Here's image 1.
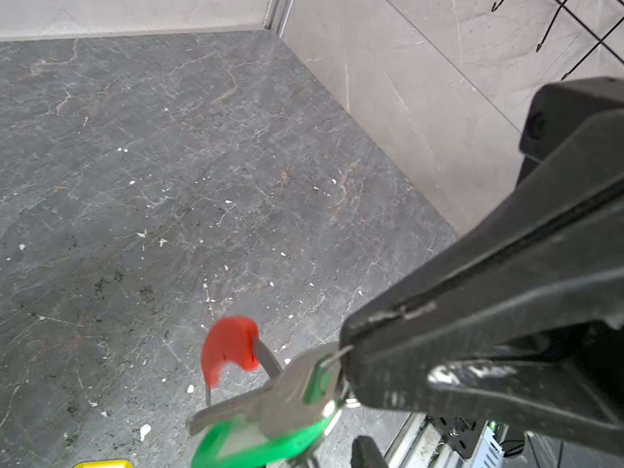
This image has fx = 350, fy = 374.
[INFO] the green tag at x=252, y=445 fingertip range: 0.8 inches
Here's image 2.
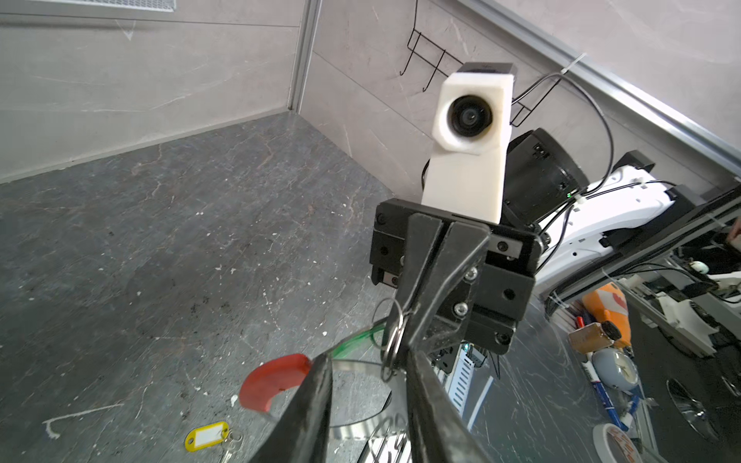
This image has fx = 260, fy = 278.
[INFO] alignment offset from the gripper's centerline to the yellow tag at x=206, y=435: left 8.3 inches and down 11.8 inches
